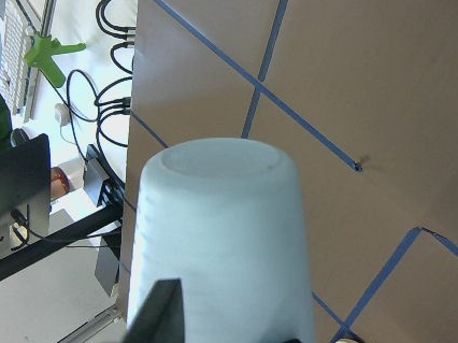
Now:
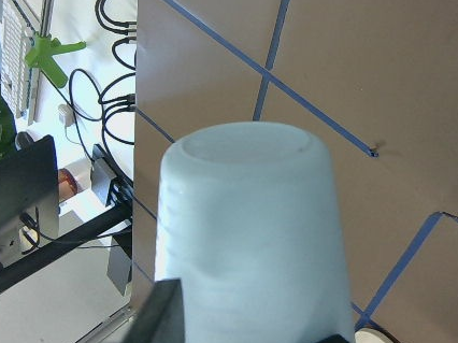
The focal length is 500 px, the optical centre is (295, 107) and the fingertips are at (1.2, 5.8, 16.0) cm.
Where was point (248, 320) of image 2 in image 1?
[213, 322]
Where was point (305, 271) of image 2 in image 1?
[271, 277]
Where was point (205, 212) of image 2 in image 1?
[179, 221]
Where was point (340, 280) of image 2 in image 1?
[303, 286]
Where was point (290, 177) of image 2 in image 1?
[259, 193]
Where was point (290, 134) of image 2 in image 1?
[262, 152]
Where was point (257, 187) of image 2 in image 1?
[229, 198]
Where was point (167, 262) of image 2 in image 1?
[141, 266]
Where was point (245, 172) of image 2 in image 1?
[219, 184]
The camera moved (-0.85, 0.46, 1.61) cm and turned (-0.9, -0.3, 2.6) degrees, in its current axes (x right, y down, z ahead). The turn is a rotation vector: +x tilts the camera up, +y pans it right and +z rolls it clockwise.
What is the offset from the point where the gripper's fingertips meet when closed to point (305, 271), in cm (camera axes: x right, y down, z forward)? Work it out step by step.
Same point in image 1: (271, 277)
Lens distortion: small
Without the rotation = (271, 277) rotated by (0.9, 0.3, -2.6) degrees = (281, 269)
Disparity in x = 281 - 305 = -24 px
Pixels from centre = 281 - 295 = -14 px
Depth = (focal length · move right - pixels from centre · move ahead) / disparity = (500 · (-0.85) - (-14) · 1.61) / (-24) = (-425 - (-22.54)) / (-24) = -402.46 / (-24) = 16.8 cm
Right of the camera = (x - centre x) · depth / focal length = (305 - 295) · 16.8 / 500 = 0.3 cm
Down from the camera = (y - centre y) · depth / focal length = (271 - 107) · 16.8 / 500 = 5.5 cm
Offset = (right, down, depth) - fingertips = (0.3, 5.5, 16.8) - (1.2, 5.8, 16.0) = (-0.9, -0.3, 0.8) cm
Between the fingers? maybe
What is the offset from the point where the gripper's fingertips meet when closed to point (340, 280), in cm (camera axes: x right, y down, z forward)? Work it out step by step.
Same point in image 1: (303, 286)
Lens distortion: small
Without the rotation = (303, 286) rotated by (0.9, 0.3, -2.6) degrees = (313, 277)
Disparity in x = 313 - 340 = -27 px
Pixels from centre = 313 - 295 = 18 px
Depth = (focal length · move right - pixels from centre · move ahead) / disparity = (500 · (-0.85) - 18 · 1.61) / (-27) = (-425 - 28.98) / (-27) = -453.98 / (-27) = 16.8 cm
Right of the camera = (x - centre x) · depth / focal length = (340 - 295) · 16.8 / 500 = 1.5 cm
Down from the camera = (y - centre y) · depth / focal length = (280 - 107) · 16.8 / 500 = 5.8 cm
Offset = (right, down, depth) - fingertips = (1.5, 5.8, 16.8) - (1.2, 5.8, 16.0) = (0.3, 0.0, 0.8) cm
Between the fingers? maybe
